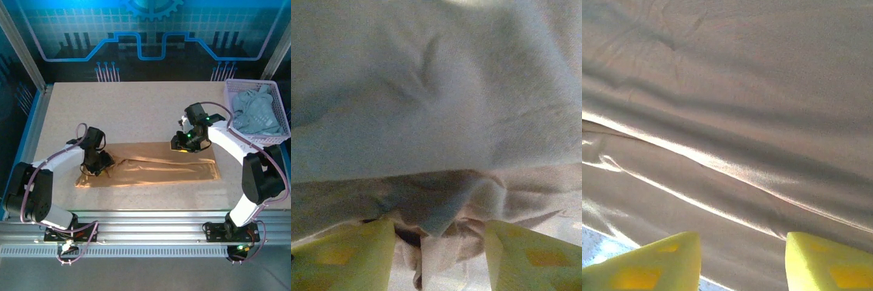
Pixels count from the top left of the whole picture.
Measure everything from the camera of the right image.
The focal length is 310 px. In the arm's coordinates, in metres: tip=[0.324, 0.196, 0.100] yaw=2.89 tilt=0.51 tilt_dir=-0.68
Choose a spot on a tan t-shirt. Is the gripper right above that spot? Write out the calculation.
Tan t-shirt: at (784, 99)
Spot straight below the gripper: (813, 158)
Error right in the picture ≈ -0.018 m
Error up in the picture ≈ 0.033 m
Picture right, in the arm's axes = (cos(yaw), sin(yaw)) = (cos(2.89), sin(2.89)) = (-0.969, 0.249)
Picture up, in the arm's axes = (-sin(yaw), cos(yaw)) = (-0.249, -0.969)
Move = error right × picture right + error up × picture up = -0.018 × (-0.969, 0.249) + 0.033 × (-0.249, -0.969) = (0.009, -0.036) m
New position = tip + move = (0.324, 0.196) + (0.009, -0.036) = (0.333, 0.160) m
Distance to move = √(0.009² + (-0.036)²) = 0.037 m
Lined up (within 0.02 m)? 0.037 ≥ 0.02, so no
